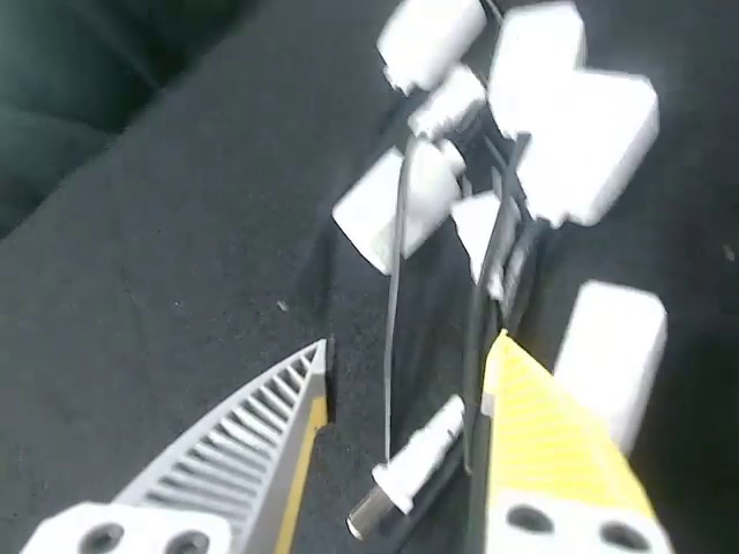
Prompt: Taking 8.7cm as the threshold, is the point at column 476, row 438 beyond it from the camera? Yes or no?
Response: Yes.

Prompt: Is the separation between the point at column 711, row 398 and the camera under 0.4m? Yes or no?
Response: Yes.

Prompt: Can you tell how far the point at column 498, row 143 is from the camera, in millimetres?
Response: Around 223mm.

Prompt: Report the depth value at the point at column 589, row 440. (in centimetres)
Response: Around 9.4cm.

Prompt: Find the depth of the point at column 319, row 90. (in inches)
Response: Around 11.8in.

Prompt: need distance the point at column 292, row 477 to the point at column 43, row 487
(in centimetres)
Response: Around 22.3cm.

